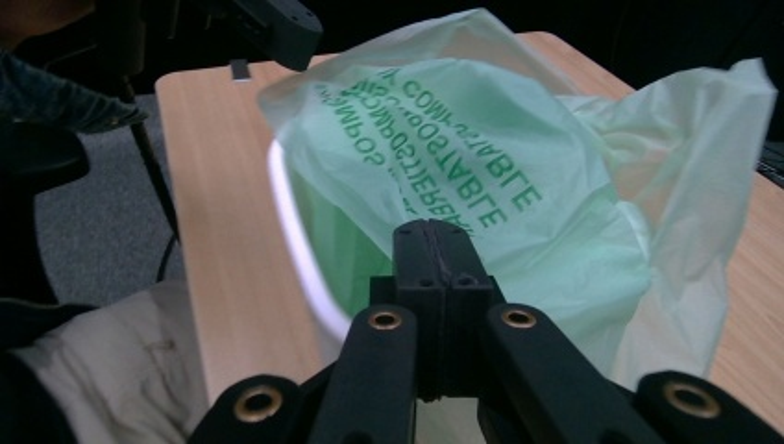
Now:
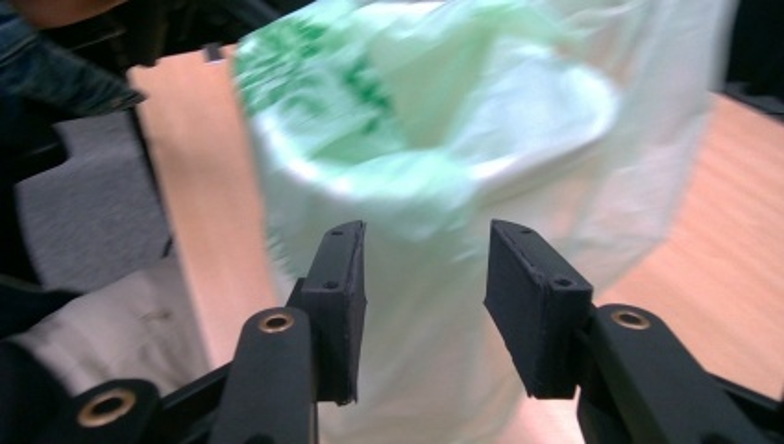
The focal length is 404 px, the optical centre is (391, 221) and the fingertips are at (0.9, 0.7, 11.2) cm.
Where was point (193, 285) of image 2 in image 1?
[199, 332]
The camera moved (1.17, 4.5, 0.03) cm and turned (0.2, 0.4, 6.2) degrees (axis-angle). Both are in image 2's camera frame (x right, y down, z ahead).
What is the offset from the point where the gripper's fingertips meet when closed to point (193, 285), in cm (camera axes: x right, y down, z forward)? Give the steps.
In image 1: (199, 332)
Lens distortion: small
With the camera's turn undone = (199, 332) rotated by (-0.2, -0.4, -6.2) degrees = (209, 354)
Disparity in y = 354 − 285 = 69 px
Pixels from centre = 354 − 221 = 133 px
Depth = (focal length × move down − pixels from centre × move ahead) / disparity = (404 × 4.5 − 133 × 0.03) / 69 = (1818 − 3.99) / 69 = 1814.01 / 69 = 26.3 cm
Right of the camera ≈ -13.1 cm
Down from the camera ≈ 4.2 cm
From the fingertips = (right, down, depth) − fingertips = (-13.1, 4.2, 26.3) − (0.9, 0.7, 11.2) = (-14.0, 3.5, 15.1) cm
Would closing now pinch that exact spot? no
